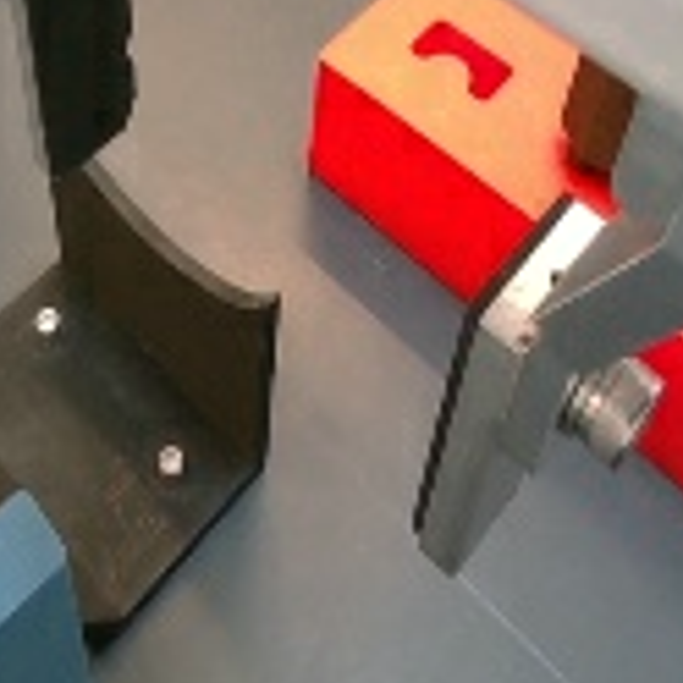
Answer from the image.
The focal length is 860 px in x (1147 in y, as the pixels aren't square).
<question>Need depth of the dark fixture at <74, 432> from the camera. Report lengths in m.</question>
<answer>0.329m</answer>
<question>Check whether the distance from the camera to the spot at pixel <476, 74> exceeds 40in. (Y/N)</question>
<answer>N</answer>
